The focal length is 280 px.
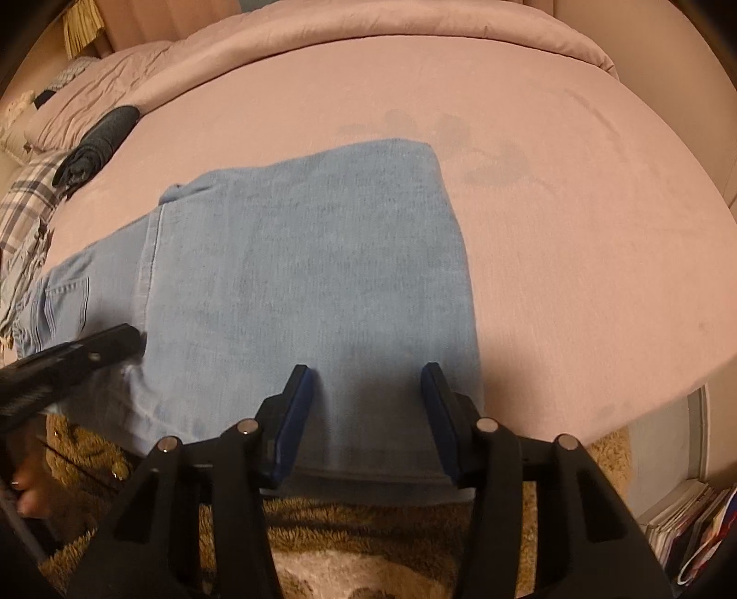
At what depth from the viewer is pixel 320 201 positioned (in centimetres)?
17.5

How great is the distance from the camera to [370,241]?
159mm

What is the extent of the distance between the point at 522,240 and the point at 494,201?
0.109 ft

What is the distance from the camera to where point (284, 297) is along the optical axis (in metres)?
0.152

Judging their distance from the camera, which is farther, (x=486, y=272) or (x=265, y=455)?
(x=486, y=272)

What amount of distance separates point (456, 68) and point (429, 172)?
0.250 metres

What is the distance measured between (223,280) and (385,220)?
0.109 metres

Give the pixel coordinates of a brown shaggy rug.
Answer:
(369, 521)

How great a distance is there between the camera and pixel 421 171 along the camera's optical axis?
0.580 feet

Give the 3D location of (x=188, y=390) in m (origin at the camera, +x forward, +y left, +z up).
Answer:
(0.139, 0.110, -0.053)

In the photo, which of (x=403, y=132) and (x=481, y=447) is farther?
(x=403, y=132)

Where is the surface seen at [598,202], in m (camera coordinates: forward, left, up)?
(0.154, -0.175, 0.077)

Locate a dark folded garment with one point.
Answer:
(99, 143)

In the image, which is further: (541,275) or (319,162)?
(319,162)

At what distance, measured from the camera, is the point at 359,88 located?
25.9 cm

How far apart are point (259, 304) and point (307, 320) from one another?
1.28 inches

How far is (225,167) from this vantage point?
0.730 feet

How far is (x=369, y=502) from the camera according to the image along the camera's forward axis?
0.359ft

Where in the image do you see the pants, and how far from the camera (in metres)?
(299, 277), 0.156 metres

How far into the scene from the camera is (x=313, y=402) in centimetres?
12.9
